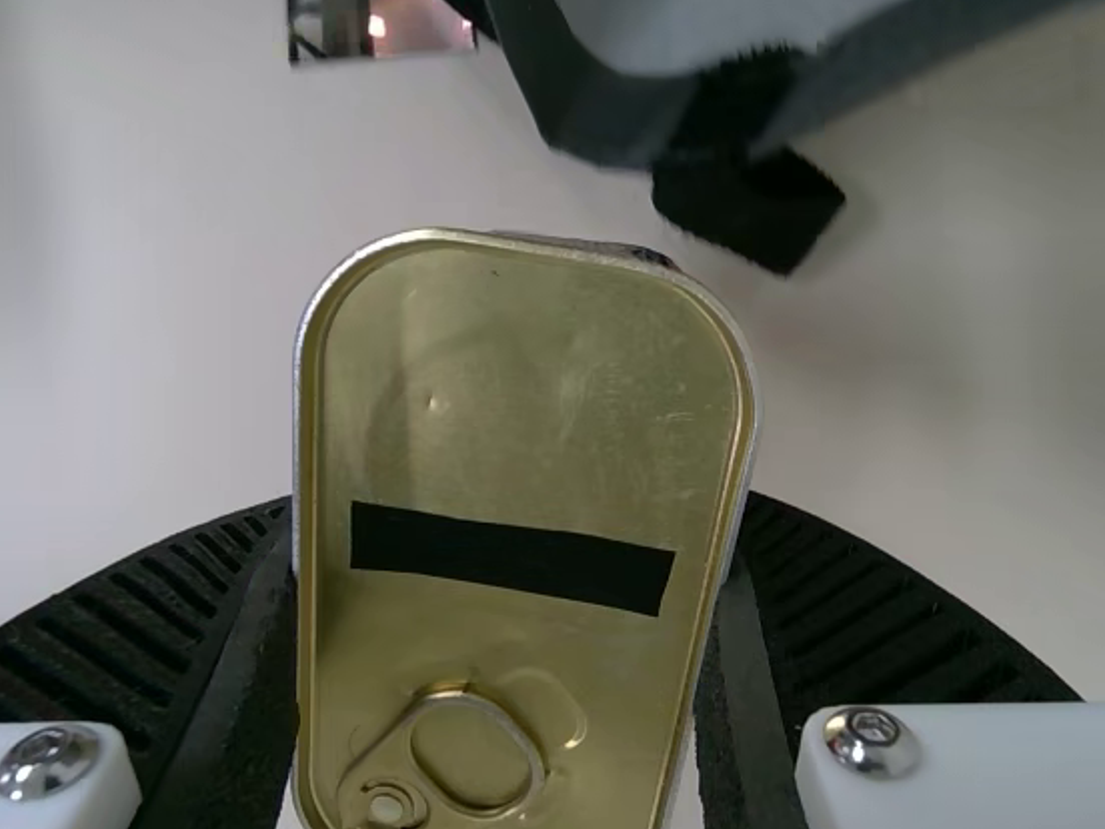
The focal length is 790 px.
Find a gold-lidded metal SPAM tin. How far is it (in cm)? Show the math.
Location: (521, 399)
Edges: (294, 560), (721, 589)
Apparent size = √((721 - 294)² + (589 - 560)²) = 428 px
Physical size ≈ 5.3 cm
Depth = focal length · physical size / apparent size = 790 · 5.3 / 428 = 9.8 cm
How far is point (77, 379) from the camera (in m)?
0.237
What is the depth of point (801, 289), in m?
0.229
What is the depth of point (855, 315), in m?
0.228
